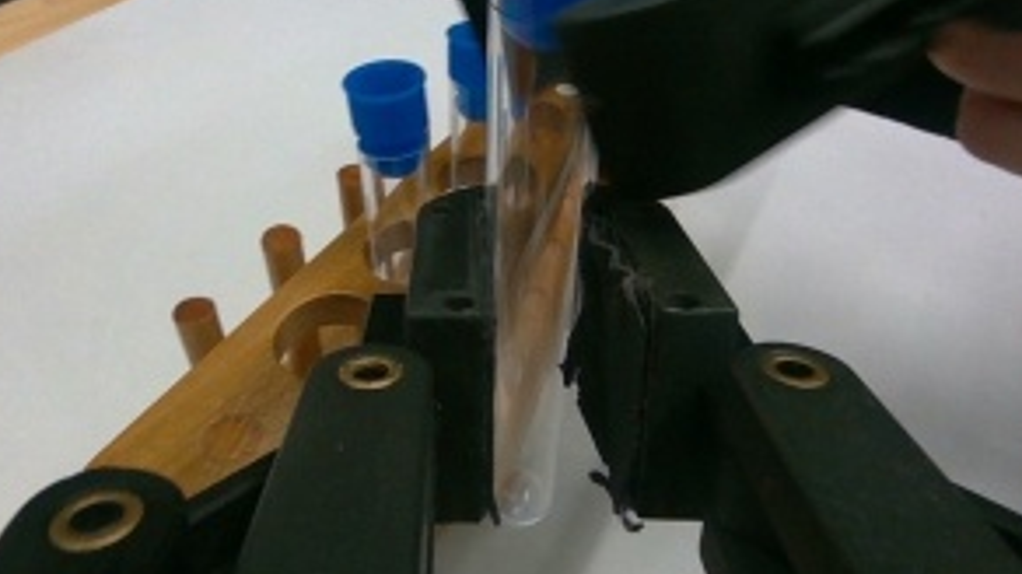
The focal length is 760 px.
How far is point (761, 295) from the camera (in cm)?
28.2
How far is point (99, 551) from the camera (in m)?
0.055
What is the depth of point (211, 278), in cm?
28.1
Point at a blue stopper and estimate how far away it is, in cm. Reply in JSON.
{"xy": [379, 82], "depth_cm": 14.9}
